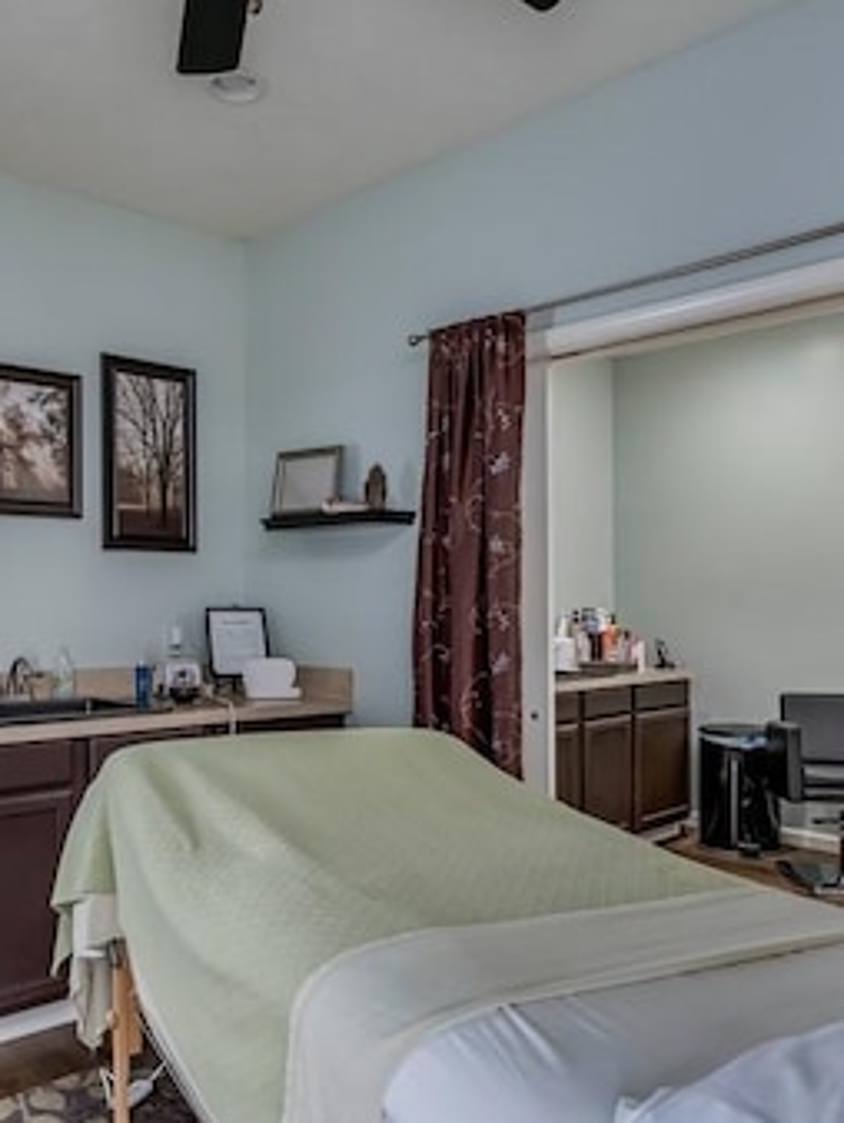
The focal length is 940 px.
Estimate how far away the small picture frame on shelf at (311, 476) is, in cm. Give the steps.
Edge pixels: (272, 481), (342, 481)
Actual span: about 25.7 cm
Span in the image = 342 - 272 = 70 px
Distance = focal length * actual span / span in the image = 940 * 25.7 / 70 = 345.1 cm
